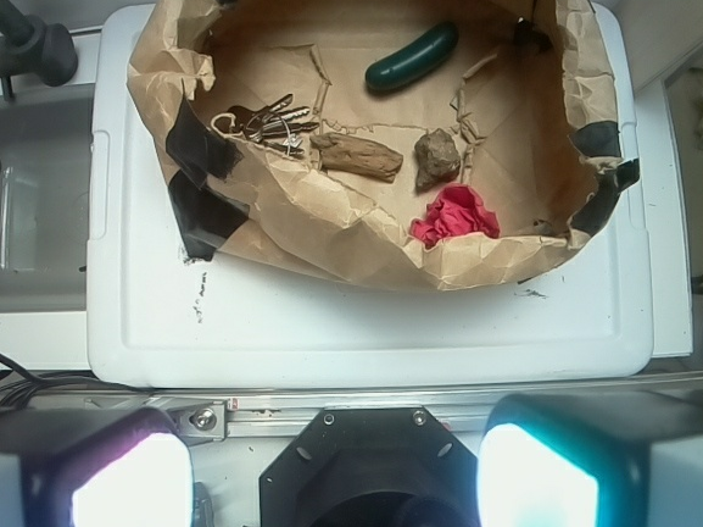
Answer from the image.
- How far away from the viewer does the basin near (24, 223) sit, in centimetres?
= 29.5
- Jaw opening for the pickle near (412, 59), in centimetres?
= 2.6
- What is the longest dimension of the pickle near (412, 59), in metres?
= 0.080
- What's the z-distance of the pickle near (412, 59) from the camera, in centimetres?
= 28.0
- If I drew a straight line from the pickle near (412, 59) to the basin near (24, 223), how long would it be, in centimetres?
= 31.5
